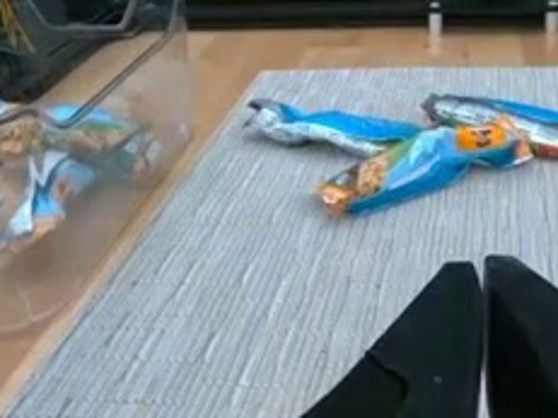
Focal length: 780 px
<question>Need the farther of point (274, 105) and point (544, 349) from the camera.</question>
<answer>point (274, 105)</answer>
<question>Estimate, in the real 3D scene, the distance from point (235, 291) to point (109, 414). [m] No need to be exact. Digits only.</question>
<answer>0.09</answer>
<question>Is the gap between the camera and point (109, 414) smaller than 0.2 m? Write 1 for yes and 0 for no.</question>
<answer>0</answer>
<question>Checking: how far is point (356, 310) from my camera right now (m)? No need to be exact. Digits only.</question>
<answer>0.36</answer>
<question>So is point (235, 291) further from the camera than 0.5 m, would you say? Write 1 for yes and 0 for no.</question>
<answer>0</answer>
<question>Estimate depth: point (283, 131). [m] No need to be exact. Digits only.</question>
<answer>0.51</answer>
